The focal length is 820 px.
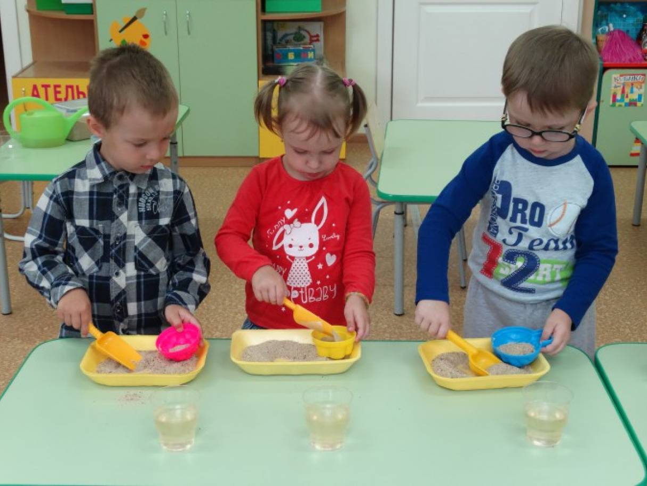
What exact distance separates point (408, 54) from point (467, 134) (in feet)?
6.31

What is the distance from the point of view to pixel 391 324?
290 cm

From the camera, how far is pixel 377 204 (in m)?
3.24

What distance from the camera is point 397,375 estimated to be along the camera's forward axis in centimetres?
128

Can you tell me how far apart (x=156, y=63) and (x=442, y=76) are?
142 inches

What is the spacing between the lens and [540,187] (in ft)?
4.80

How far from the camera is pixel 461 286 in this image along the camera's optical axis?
3209 millimetres

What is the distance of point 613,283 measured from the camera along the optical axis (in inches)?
127

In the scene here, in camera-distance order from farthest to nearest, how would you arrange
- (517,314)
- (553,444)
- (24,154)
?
(24,154) > (517,314) > (553,444)

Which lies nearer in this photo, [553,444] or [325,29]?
[553,444]

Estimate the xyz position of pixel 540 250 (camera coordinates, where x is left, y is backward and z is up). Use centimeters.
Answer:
(-40, -150, -1)

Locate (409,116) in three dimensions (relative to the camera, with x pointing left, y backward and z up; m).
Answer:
(-0.52, -4.93, 0.75)

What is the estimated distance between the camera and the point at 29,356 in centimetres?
133

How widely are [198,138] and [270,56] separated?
638mm

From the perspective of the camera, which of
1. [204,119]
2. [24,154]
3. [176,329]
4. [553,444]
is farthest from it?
[204,119]

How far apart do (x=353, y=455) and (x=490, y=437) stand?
0.19 meters

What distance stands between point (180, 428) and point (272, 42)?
3855 mm

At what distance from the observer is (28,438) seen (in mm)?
1103

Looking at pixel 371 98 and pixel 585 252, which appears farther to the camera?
pixel 371 98

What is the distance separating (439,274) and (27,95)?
11.2 ft

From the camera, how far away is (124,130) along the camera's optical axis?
138cm

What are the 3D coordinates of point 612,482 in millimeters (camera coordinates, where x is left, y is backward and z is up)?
(-357, -1016, -295)
